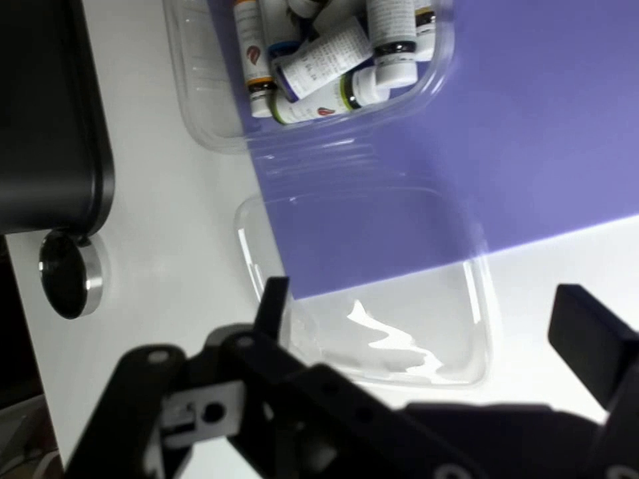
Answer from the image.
Operator: Could you tell me how far apart the purple mat at x=550, y=127 and the surface at x=221, y=196 really are? If something is missing from the image, reply "absent".
Robot: roughly 24.9 cm
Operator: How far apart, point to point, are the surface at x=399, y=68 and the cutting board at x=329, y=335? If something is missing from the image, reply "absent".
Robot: absent
